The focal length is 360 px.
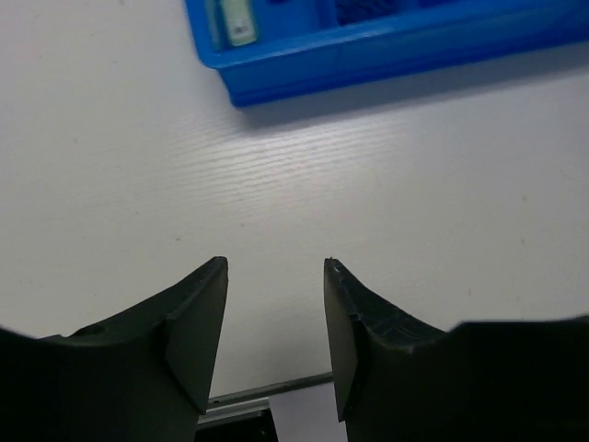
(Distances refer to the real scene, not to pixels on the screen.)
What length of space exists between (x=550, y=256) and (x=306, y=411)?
0.235 m

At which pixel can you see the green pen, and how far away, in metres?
(235, 20), 0.286 metres

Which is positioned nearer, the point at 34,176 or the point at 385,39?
the point at 385,39

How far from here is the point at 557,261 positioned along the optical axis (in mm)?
290

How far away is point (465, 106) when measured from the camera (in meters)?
0.296

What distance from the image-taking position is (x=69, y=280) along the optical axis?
0.996 ft

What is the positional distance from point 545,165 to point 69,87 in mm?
404

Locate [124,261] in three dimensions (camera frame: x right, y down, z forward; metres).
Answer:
(-0.137, 0.031, 0.302)

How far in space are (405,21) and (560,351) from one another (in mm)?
228

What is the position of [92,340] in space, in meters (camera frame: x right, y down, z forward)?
(-0.035, 0.021, 0.065)

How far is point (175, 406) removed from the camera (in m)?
0.085

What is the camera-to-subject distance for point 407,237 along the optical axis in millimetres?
295

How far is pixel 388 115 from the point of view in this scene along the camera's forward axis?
29.7cm

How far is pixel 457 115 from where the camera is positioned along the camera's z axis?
29.6 centimetres

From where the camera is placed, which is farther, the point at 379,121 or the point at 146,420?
the point at 379,121

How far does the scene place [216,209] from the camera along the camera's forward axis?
0.301 m

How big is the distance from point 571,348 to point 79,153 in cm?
34.8

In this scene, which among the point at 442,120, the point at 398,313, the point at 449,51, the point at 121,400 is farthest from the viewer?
the point at 442,120
